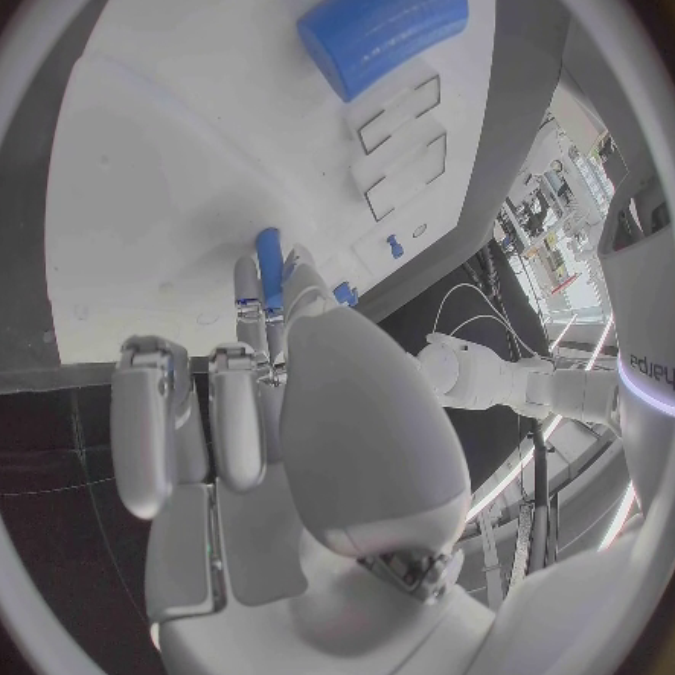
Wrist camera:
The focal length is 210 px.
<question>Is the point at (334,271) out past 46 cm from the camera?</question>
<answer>No.</answer>
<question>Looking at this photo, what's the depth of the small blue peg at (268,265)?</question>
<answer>Roughly 11.7 cm from the viewpoint.</answer>
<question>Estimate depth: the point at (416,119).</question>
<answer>Around 9.2 cm.</answer>
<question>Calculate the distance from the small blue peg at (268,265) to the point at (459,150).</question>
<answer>19.5 cm</answer>
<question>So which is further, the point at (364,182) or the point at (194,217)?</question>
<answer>That's the point at (364,182).</answer>
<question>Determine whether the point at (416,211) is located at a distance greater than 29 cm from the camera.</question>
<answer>No.</answer>
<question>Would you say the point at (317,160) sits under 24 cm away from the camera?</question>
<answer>Yes.</answer>
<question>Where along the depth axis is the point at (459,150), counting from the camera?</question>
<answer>Somewhere near 14.5 cm.</answer>
